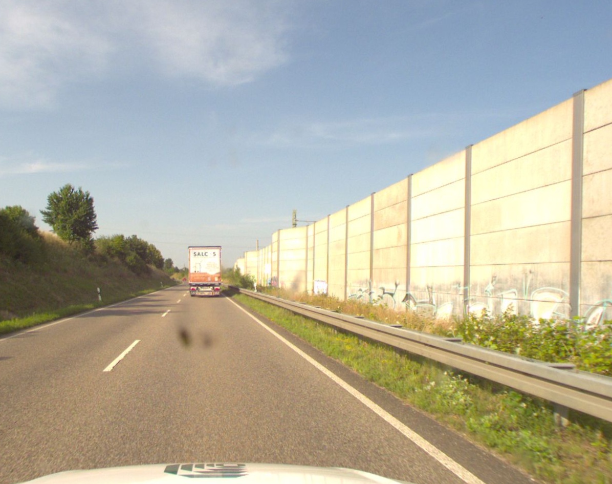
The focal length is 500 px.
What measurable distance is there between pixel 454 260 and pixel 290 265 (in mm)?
29636

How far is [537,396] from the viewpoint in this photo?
5.03 m

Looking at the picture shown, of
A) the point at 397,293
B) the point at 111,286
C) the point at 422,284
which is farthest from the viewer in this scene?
the point at 111,286

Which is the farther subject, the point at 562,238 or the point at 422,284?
the point at 422,284

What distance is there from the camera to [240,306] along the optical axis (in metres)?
28.7

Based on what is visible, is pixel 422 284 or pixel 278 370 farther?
pixel 422 284

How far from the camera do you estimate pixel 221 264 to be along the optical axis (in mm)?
38014

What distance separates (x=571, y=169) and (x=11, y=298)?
22.4m

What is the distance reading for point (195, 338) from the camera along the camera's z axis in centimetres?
1251

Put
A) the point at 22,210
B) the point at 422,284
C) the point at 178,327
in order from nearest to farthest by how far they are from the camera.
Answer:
the point at 178,327, the point at 422,284, the point at 22,210

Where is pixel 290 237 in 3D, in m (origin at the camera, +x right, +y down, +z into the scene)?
(-2.01, -0.34, 48.62)

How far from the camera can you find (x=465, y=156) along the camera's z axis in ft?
62.6

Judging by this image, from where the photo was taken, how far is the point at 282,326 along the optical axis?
15.5m

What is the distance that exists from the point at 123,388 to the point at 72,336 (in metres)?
7.25

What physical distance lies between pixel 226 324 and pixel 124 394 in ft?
34.5

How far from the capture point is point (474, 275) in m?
18.1

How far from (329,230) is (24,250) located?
21.7 m

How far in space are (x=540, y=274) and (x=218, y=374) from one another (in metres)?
10.4

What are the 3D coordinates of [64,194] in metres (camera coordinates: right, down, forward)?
(-27.16, -5.41, 51.65)

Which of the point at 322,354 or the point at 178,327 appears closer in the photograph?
the point at 322,354

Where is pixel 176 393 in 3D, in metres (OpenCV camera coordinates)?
(-1.78, 2.02, 6.40)

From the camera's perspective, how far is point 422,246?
72.7ft

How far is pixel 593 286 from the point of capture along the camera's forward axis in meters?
13.1
